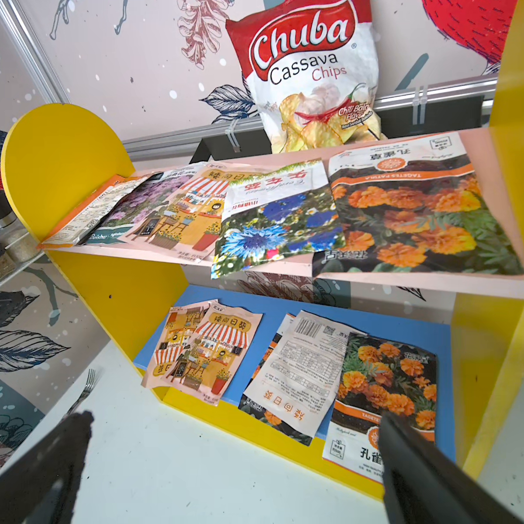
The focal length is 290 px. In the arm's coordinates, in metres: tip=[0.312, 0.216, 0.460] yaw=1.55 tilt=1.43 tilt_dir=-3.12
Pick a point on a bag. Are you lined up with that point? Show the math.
Bag: pixel (305, 49)
Where the gripper would land if lowered vertically: (256, 481)
Offset right in the picture ≈ 0.106 m
Offset up in the picture ≈ 0.385 m
Picture right, in the arm's axes = (cos(yaw), sin(yaw)) = (cos(1.55), sin(1.55)) = (0.021, 1.000)
Picture up, in the arm's axes = (-sin(yaw), cos(yaw)) = (-1.000, 0.021)
Move = offset right * picture right + offset up * picture up = 0.106 * (0.021, 1.000) + 0.385 * (-1.000, 0.021) = (-0.383, 0.114) m
New position = tip + move = (0.312, 0.216) + (-0.383, 0.114) = (-0.071, 0.330) m
Length of the move = sqrt((-0.383)^2 + 0.114^2) = 0.400 m
Lined up (within 0.02 m)? 0.400 >= 0.02, so no
